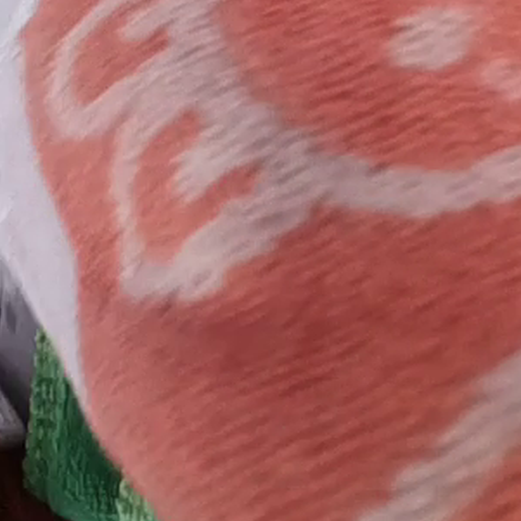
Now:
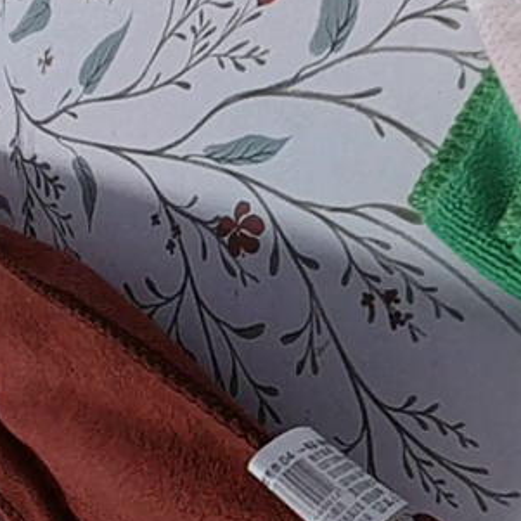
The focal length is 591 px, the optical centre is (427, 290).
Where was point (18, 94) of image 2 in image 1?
out of view
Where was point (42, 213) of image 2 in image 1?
out of view
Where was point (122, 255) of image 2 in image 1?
out of view
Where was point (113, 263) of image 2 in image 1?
out of view
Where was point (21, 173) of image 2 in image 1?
out of view
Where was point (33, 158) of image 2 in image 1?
out of view
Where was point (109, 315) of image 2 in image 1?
out of view
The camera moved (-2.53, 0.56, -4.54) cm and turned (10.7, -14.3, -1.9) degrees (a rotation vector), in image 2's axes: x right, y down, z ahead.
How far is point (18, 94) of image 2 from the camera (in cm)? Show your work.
Same point in image 1: out of view, so can't triangulate
Estimated depth ≈ 19.4 cm
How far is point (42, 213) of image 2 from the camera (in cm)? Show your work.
Same point in image 1: out of view, so can't triangulate
Estimated depth ≈ 19.1 cm
